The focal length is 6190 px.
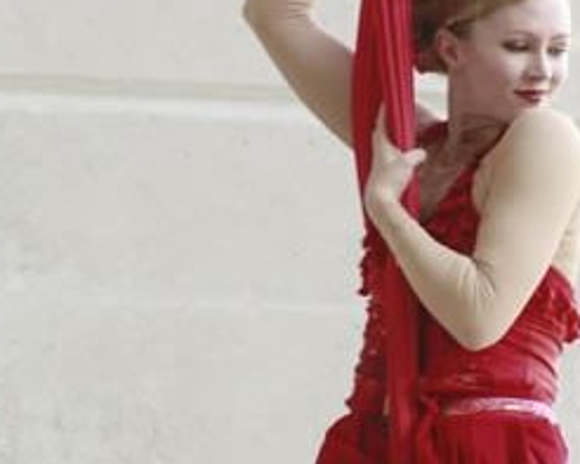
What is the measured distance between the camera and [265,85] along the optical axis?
12668 mm

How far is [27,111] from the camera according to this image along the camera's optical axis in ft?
40.9

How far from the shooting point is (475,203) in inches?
341

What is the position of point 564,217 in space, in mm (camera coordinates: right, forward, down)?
(382, 8595, -20)

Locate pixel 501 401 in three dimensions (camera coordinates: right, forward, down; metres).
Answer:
(0.29, 8.61, 0.24)

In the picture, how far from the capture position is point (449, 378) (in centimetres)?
859

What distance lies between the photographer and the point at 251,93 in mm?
12654

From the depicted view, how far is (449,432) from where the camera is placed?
855cm

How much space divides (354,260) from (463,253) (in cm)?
405

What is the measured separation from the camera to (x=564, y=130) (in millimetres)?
8619

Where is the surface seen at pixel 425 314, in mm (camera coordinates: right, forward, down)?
(190, 8687, 116)

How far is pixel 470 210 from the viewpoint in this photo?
8.69 m

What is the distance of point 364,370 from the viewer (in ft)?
29.3
